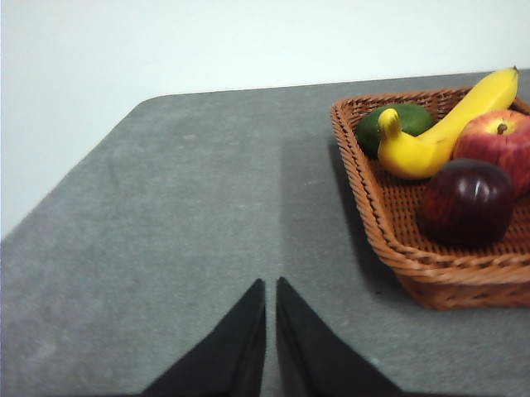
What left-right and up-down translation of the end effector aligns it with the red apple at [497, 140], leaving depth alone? Roughly 17.8 cm right and 1.0 cm up.
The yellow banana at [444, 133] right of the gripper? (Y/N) Y
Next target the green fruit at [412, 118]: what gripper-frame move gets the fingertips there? Move 14.5 cm right, 1.3 cm up and 28.9 cm forward.
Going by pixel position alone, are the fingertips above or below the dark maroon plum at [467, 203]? In the photo, the fingertips are below the dark maroon plum at [467, 203].
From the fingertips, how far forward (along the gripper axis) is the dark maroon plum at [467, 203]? Estimated 13.9 cm.
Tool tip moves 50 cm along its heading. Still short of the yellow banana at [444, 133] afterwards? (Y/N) N
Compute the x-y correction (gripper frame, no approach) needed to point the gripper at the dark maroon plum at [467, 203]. Aligning the claw with the dark maroon plum at [467, 203] in the end effector's frame takes 13.5 cm right and 2.4 cm down.
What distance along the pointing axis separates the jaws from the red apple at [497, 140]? 19.2 cm in the pointing direction.
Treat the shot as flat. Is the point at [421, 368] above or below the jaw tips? The point at [421, 368] appears below the jaw tips in the shot.
